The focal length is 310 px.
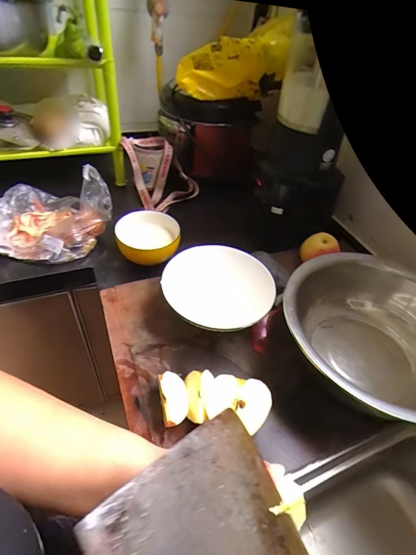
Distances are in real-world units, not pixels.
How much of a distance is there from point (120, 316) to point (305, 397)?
336 millimetres

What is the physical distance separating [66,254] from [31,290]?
10.4 centimetres

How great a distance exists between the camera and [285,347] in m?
0.519

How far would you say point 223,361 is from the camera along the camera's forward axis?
0.514m

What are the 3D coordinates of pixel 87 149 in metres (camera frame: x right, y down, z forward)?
(-0.321, -0.339, 0.834)

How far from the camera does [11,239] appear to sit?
68.4 cm

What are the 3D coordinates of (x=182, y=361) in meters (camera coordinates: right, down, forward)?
(-0.042, 0.138, 0.517)

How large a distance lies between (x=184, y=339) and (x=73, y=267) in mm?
308

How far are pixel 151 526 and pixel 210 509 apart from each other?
0.039m

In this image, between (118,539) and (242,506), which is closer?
(118,539)

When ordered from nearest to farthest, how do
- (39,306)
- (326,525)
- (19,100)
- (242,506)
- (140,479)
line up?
(140,479) < (242,506) < (326,525) < (39,306) < (19,100)

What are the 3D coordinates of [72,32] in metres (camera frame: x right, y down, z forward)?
(-0.264, -0.478, 0.613)

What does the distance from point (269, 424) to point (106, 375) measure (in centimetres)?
56.5

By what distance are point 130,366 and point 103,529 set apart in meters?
0.354

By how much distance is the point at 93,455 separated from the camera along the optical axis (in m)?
0.231

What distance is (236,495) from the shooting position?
199mm

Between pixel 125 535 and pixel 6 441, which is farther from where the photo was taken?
pixel 6 441

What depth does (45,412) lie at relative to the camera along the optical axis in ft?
0.834

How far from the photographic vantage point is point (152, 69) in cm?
108.8

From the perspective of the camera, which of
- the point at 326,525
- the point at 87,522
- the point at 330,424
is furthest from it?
the point at 326,525

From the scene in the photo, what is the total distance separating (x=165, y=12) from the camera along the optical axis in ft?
2.693

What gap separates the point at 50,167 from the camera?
33.70 inches

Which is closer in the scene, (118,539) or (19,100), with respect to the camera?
(118,539)
